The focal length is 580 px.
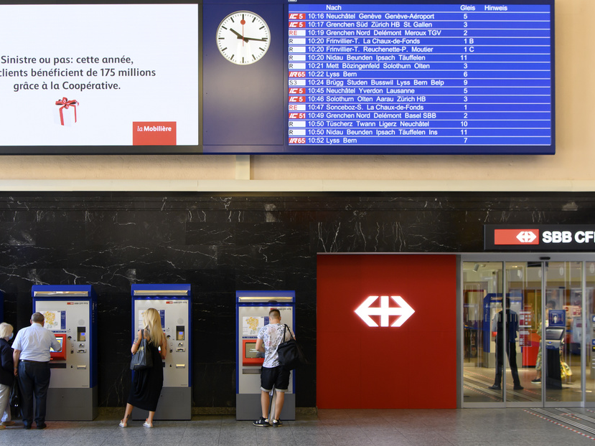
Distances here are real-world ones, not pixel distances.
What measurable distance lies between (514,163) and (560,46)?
1.92m

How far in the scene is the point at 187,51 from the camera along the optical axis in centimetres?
851

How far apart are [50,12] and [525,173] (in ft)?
24.3

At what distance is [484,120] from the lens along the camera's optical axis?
8.87 m

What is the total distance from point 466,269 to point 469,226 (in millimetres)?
799

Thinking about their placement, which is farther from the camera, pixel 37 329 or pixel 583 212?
pixel 583 212

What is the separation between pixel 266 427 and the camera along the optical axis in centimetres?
768

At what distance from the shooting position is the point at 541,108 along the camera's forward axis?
8978mm

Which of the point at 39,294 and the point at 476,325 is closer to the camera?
the point at 39,294

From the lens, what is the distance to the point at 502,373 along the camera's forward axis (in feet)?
30.7

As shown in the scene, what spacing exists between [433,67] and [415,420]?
5071mm

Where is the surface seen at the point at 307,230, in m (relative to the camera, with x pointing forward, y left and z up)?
(8.69, -0.14, -0.12)

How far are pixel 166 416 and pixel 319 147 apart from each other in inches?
172

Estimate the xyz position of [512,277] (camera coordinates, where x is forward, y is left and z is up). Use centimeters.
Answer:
(947, -333, -87)

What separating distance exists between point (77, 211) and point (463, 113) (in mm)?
5825

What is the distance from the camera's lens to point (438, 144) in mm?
8735

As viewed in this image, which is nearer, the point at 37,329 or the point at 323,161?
the point at 37,329

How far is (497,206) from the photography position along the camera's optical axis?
9.04m

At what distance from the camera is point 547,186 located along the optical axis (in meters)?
9.14

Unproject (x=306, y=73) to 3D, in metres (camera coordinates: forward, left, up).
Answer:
(8.61, -0.11, 2.16)

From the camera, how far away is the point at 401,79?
28.7 ft
